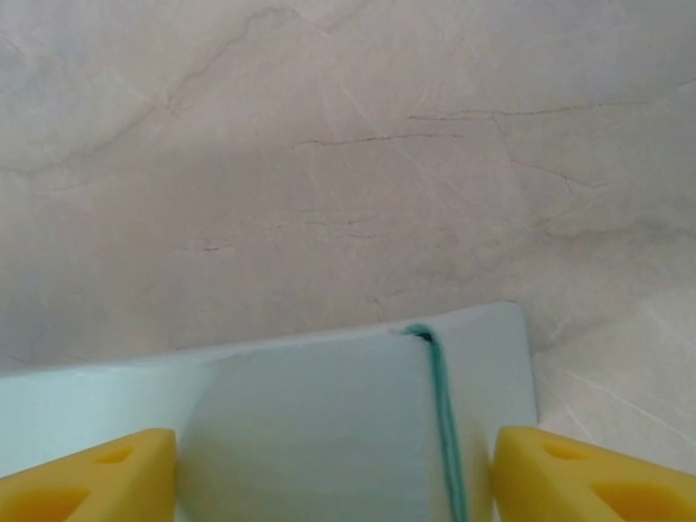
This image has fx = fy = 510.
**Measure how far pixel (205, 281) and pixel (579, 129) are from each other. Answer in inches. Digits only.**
6.2

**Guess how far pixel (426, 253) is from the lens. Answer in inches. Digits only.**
7.1

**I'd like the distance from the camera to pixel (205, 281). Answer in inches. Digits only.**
8.8

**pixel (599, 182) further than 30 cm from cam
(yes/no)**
No

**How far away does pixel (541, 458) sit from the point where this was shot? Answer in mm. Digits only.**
77

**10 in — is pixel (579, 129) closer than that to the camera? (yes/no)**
Yes

